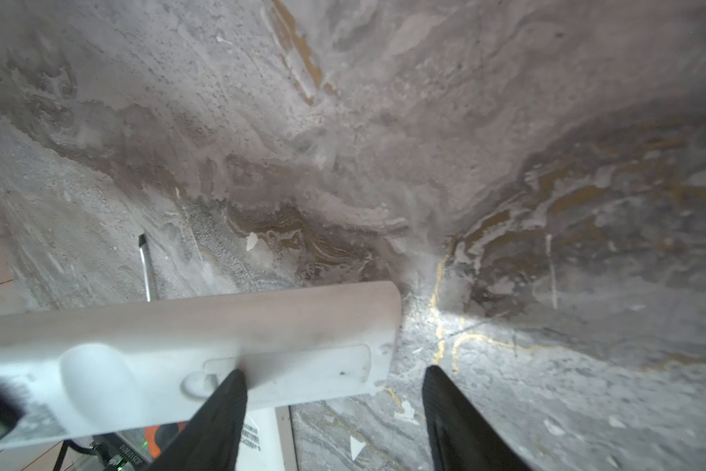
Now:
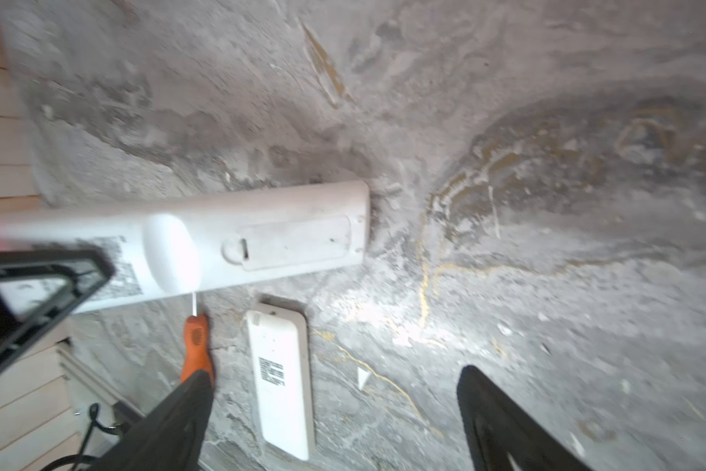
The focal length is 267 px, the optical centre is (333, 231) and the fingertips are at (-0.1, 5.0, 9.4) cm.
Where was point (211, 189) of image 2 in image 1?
[160, 207]
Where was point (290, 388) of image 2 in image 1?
[267, 454]
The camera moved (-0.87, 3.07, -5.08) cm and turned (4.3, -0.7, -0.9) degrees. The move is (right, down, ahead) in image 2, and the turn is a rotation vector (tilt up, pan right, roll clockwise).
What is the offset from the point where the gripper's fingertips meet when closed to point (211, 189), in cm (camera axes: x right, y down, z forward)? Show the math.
In image 1: (160, 207)
Lens distortion: small
Corrected for the turn = (160, 207) rotated by (-4.3, 0.7, 0.9) degrees = (166, 225)
Disparity in x = 166 - 211 = -45 px
Pixels from centre = 166 - 333 = -167 px
Depth = (focal length * move right - pixels from centre * move ahead) / disparity = (267 * (-0.87) - (-167) * (-5.08)) / (-45) = (-232.29 - 848.36) / (-45) = -1080.65 / (-45) = 24.0 cm
Right of the camera ≈ -10.9 cm
Down from the camera ≈ -3.5 cm
Offset = (right, down, depth) - fingertips = (-10.9, -3.5, 24.0) - (-0.1, 5.0, 9.4) = (-10.8, -8.5, 14.6) cm
Between the fingers? no
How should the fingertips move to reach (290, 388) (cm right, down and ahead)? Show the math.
In image 1: (267, 454)
Lens distortion: small
Corrected for the turn = (267, 454) rotated by (-4.3, 0.7, 0.9) degrees = (262, 488)
Disparity in y = 488 - 388 = 100 px
Pixels from centre = 488 - 231 = 257 px
Depth = (focal length * move down - pixels from centre * move ahead) / disparity = (267 * 3.07 - 257 * (-5.08)) / 100 = (819.69 - (-1305.56)) / 100 = 2125.25 / 100 = 21.3 cm
Right of the camera ≈ -3.4 cm
Down from the camera ≈ 11.8 cm
Offset = (right, down, depth) - fingertips = (-3.4, 11.8, 21.3) - (-0.1, 5.0, 9.4) = (-3.3, 6.8, 11.9) cm
Between the fingers? no
